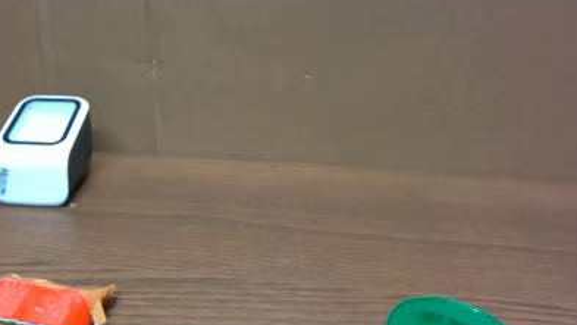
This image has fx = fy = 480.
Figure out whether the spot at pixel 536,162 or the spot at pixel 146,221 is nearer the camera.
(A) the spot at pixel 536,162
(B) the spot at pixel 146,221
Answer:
B
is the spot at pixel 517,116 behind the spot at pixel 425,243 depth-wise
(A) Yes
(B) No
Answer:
A
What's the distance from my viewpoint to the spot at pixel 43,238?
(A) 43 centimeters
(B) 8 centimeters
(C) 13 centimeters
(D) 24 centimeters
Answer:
A
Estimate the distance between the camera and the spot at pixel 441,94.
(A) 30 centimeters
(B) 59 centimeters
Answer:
B
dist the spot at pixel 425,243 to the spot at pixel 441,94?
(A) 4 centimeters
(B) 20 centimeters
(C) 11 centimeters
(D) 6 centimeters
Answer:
B
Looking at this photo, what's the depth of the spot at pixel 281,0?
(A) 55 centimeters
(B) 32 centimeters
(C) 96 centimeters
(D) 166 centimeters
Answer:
A
